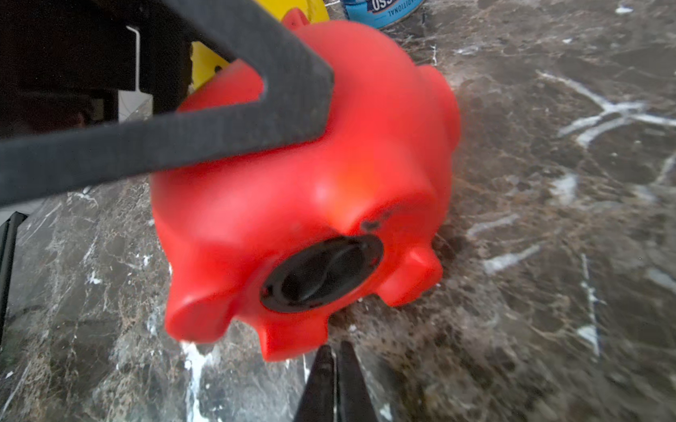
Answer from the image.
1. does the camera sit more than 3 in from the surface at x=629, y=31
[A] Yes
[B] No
A
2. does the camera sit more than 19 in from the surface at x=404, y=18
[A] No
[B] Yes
A
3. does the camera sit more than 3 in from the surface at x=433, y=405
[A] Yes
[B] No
A
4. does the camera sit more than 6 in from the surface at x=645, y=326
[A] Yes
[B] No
B
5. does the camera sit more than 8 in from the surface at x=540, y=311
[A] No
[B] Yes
A
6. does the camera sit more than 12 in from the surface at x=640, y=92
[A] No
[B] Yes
A
